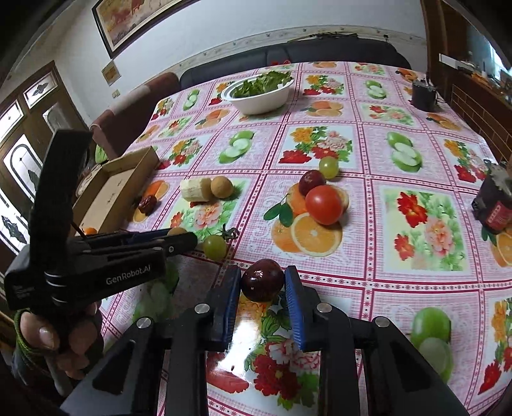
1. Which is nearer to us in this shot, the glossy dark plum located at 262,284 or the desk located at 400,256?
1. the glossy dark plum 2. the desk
1
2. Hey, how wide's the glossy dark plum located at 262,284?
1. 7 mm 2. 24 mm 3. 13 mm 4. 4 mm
2
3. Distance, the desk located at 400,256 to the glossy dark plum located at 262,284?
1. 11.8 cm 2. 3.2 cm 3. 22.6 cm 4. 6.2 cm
1
